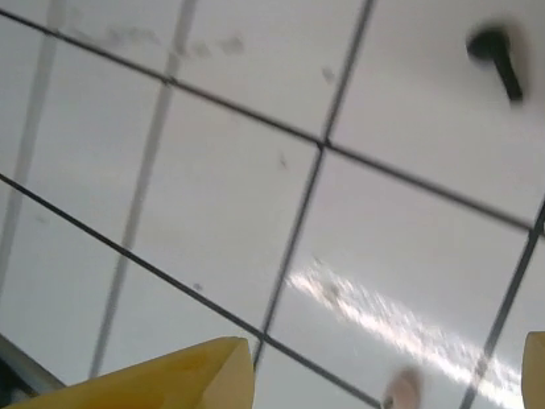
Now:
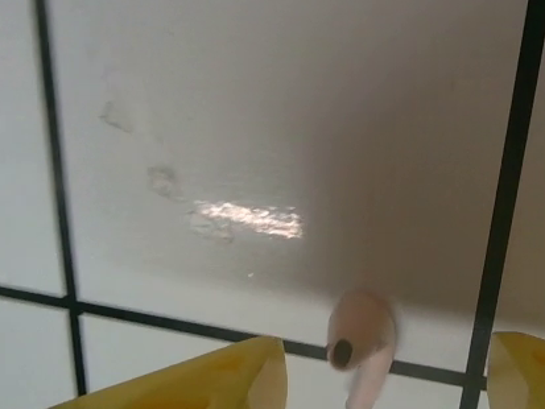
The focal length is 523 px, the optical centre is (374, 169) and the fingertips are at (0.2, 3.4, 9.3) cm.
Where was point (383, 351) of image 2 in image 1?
out of view
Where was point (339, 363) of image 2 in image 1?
[386, 408]
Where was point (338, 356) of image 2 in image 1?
[386, 405]
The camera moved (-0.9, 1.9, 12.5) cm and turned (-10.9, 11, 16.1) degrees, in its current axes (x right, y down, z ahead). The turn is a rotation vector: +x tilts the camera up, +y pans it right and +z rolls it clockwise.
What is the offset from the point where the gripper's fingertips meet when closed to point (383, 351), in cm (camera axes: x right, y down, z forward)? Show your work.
In image 1: out of view, so can't triangulate
Estimated depth ≈ 11.4 cm
Right of the camera = (x - centre x) * depth / focal length = (383 - 374) * 11.4 / 523 = 0.2 cm
Down from the camera = (y - centre y) * depth / focal length = (351 - 169) * 11.4 / 523 = 4.0 cm
From the fingertips = (right, down, depth) - fingertips = (0.2, 4.0, 11.4) - (0.2, 3.4, 9.3) = (0.0, 0.6, 2.1) cm
Between the fingers? no
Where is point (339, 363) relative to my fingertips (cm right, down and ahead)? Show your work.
In image 1: (386, 408)
Lens distortion: small
Corrected for the turn = (386, 408) rotated by (10.9, -11, -16.1) degrees = (337, 299)
Shift in y = 299 - 363 = -64 px
Pixels from centre = 299 - 169 = 130 px
Depth = (focal length * move down - pixels from centre * move ahead) / shift = (523 * 1.9 - 130 * 12.5) / (-64) = (993.7 - 1625) / (-64) = -631.3 / (-64) = 9.9 cm
Right of the camera = (x - centre x) * depth / focal length = (339 - 374) * 9.9 / 523 = -0.7 cm
Down from the camera = (y - centre y) * depth / focal length = (363 - 169) * 9.9 / 523 = 3.7 cm
From the fingertips = (right, down, depth) - fingertips = (-0.7, 3.7, 9.9) - (0.2, 3.4, 9.3) = (-0.9, 0.3, 0.6) cm
Between the fingers? yes
